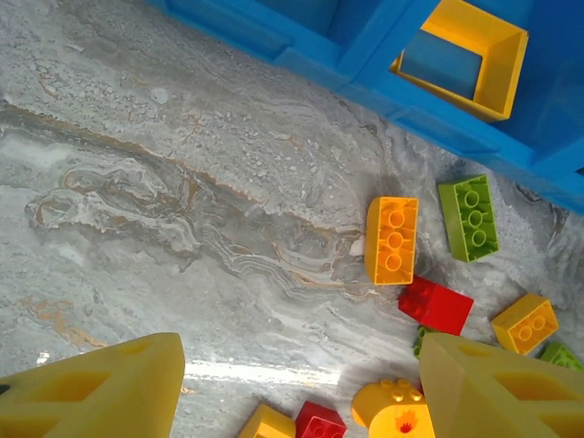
(1) What's the z-distance of the red square brick @ x=436, y=306 from the camera (cm)? Just the number.
Solution: 26.4
(2) What's the distance from my viewpoint to the round orange brick @ x=397, y=411 (cm)? Just the number.
Solution: 26.4
(3) Which one's nearer, point x=512, y=154 or the green brick @ x=471, y=217?
Solution: point x=512, y=154
(4) Is point x=446, y=393 or is point x=405, y=315 the farther one from the camera?
Solution: point x=405, y=315
(5) Quick one: depth of point x=183, y=241 (cm)? Just the number.
Solution: 24.2
(6) How far is point x=512, y=154 located from the green brick @ x=471, y=217 (cm)? Just the number.
Solution: 6.3
(7) Determine the distance from the red square brick @ x=436, y=306 to point x=446, y=393. [cm] Just the number.
Solution: 20.0
(8) From the camera's point of view, is point x=254, y=24 or point x=291, y=137 farther away?
Solution: point x=291, y=137
